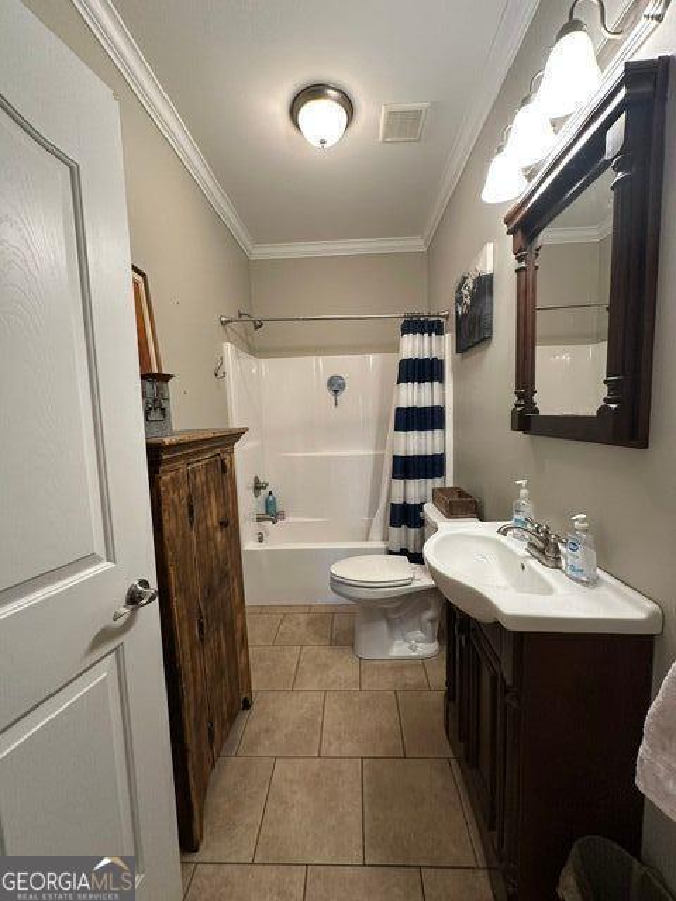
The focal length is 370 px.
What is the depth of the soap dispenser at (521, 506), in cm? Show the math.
Opposite edges: (524, 479), (521, 540)
True size ≈ 21.2 cm
Apparent size = √((524 - 521)² + (540 - 479)²) = 61 px
Depth = focal length × true size / apparent size = 370 × 21.2 / 61 = 128.6 cm
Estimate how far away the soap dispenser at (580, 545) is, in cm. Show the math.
Opposite edges: (581, 514), (581, 583)
True size ≈ 17.0 cm
Apparent size = 583 - 514 = 69 px
Depth = focal length × true size / apparent size = 370 × 17.0 / 69 = 91.2 cm
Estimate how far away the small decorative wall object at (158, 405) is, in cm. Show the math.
Opposite edges: (156, 372), (156, 437)
True size ≈ 19.7 cm
Apparent size = 437 - 372 = 65 px
Depth = focal length × true size / apparent size = 370 × 19.7 / 65 = 112.1 cm
